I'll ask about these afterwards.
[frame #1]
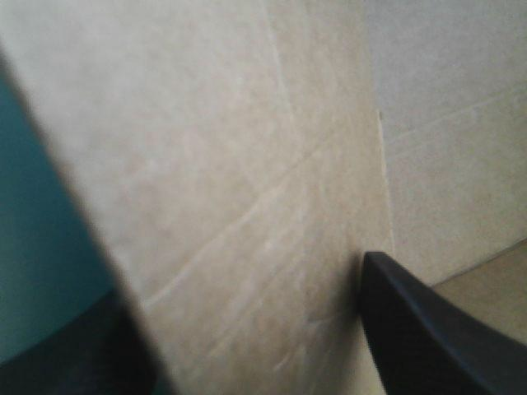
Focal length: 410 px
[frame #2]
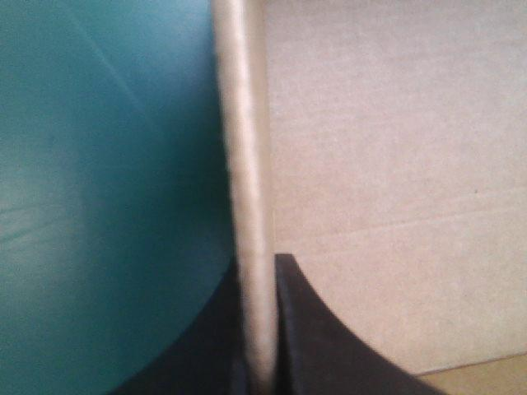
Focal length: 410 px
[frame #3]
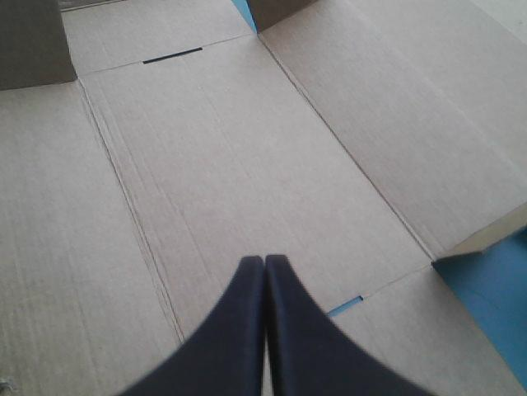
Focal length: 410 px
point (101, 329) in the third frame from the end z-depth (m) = 0.080
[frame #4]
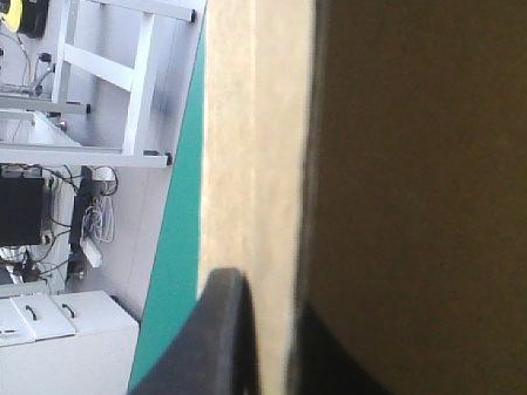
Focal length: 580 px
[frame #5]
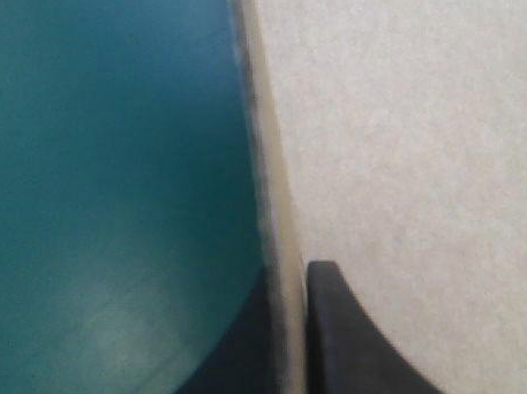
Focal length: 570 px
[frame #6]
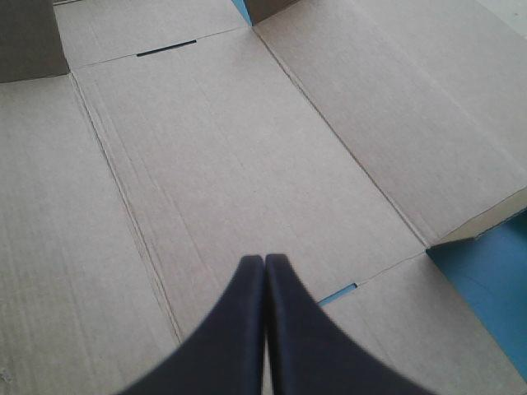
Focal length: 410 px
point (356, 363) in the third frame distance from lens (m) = 0.066
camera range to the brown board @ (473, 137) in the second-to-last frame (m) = 0.189
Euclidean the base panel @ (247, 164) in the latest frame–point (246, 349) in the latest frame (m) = 0.248
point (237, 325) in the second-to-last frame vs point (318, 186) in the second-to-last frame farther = point (318, 186) in the second-to-last frame
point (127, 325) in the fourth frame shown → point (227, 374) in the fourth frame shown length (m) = 2.024
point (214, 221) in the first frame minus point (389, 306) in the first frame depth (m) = -0.027
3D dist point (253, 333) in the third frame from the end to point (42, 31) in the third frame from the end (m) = 3.266
